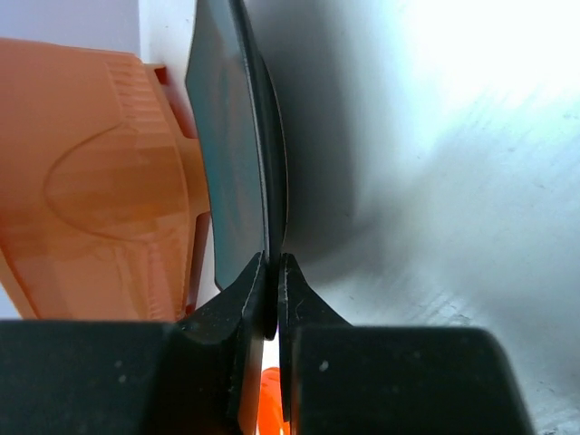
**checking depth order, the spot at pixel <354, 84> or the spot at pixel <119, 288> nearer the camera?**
spot at pixel <354, 84>

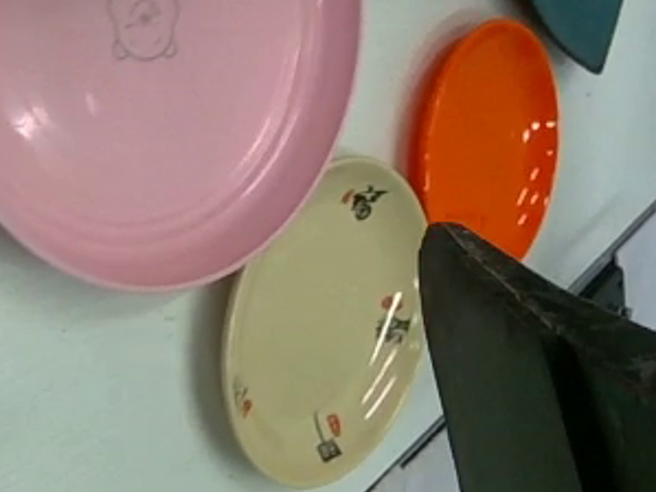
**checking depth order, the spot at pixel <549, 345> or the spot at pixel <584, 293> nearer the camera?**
spot at pixel <549, 345>

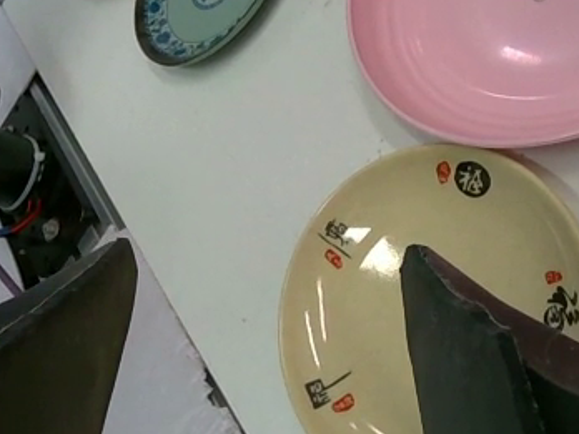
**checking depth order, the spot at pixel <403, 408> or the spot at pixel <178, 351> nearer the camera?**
spot at pixel <403, 408>

